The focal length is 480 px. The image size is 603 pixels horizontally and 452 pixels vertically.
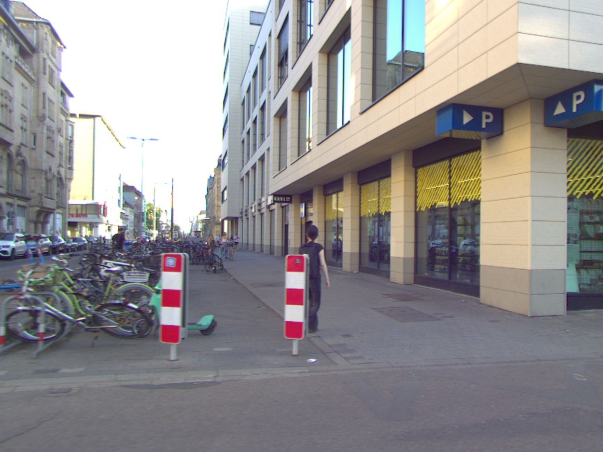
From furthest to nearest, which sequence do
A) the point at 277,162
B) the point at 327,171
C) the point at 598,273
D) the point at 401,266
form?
the point at 277,162
the point at 598,273
the point at 327,171
the point at 401,266

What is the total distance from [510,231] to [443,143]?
3.66 metres

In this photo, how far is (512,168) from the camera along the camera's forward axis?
8782mm

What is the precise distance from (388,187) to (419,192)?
1.17 m

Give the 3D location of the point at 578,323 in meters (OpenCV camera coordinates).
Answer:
(4.45, 1.50, 7.43)

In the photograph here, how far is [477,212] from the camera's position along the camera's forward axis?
9.70m

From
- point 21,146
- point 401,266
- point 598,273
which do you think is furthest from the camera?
point 21,146

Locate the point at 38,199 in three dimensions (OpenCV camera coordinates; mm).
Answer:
(-28799, -2765, 53528)

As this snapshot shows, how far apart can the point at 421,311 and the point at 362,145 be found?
6291 millimetres

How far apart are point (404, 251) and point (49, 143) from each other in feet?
183

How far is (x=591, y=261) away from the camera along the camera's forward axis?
2365 centimetres

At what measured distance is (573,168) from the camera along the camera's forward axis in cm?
922

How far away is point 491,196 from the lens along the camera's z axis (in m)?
9.44

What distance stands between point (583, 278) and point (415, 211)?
9421mm

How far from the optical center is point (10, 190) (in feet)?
158

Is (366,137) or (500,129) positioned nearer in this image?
(500,129)

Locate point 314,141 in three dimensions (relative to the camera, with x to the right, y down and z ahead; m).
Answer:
(0.50, -2.99, 17.60)

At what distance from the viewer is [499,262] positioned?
9.10 meters

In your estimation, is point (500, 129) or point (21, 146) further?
point (21, 146)

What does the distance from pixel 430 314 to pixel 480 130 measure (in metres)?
3.92

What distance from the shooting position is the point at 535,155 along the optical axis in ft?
27.8

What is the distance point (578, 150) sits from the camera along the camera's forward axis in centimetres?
914

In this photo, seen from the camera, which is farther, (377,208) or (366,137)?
(377,208)
